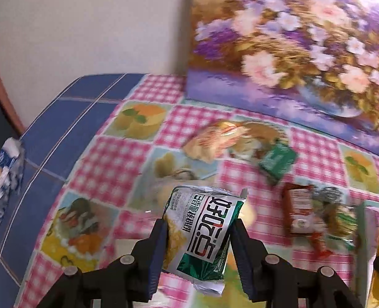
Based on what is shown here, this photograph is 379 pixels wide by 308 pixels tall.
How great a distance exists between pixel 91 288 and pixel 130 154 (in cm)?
27.7

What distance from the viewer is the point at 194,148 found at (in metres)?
0.29

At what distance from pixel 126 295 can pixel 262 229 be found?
22.1 cm

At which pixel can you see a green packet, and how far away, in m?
[277, 159], 0.271 m

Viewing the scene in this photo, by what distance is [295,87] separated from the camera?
323 mm

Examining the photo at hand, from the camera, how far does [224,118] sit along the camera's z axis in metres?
0.37

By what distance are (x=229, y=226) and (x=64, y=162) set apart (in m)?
0.35

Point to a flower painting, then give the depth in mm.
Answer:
(307,34), 256 mm

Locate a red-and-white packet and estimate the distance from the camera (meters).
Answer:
(299, 213), 0.214 meters

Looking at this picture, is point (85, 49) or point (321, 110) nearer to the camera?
point (321, 110)

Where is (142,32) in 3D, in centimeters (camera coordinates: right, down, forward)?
(-13.0, -33.4, 43.2)

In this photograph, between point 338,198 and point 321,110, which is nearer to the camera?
point 338,198

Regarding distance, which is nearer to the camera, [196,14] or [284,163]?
[284,163]

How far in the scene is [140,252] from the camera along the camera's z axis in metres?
0.08

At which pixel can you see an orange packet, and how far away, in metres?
[217,142], 0.285 metres

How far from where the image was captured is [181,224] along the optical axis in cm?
11.0

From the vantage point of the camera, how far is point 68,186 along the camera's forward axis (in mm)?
283

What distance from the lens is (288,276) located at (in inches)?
2.21

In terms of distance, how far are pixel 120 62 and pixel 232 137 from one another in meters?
0.43

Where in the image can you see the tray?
(362, 241)

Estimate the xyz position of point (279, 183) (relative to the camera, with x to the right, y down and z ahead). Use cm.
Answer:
(14.3, 4.4, 27.4)

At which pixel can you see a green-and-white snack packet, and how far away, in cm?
(203, 235), 10.2 cm

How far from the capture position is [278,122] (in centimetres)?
36.4
